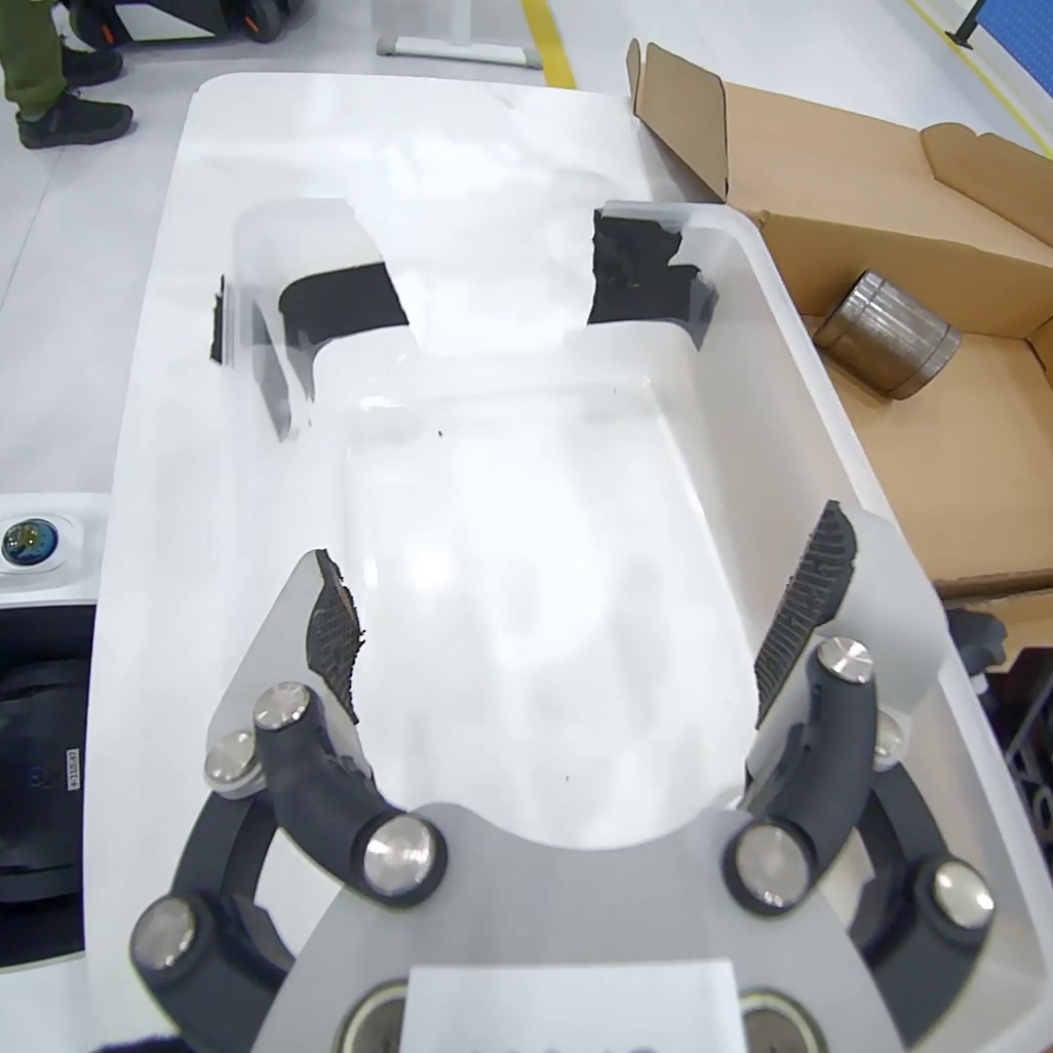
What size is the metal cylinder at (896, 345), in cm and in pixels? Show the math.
Real size ~ 7.1 cm
Endpoints: (840, 303), (936, 375)
Size in the image = sqrt((936 - 840)**2 + (375 - 303)**2) = 120 px
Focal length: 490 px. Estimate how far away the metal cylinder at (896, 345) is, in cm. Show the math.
Distance = focal length * real size / size in the image = 490 * 7.1 / 120 = 29.0 cm
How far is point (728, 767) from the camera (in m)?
0.213
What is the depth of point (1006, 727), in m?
0.160
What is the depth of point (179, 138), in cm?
105.0
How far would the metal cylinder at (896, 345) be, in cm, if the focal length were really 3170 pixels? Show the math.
Distance = focal length * real size / size in the image = 3170 * 7.1 / 120 = 187.6 cm
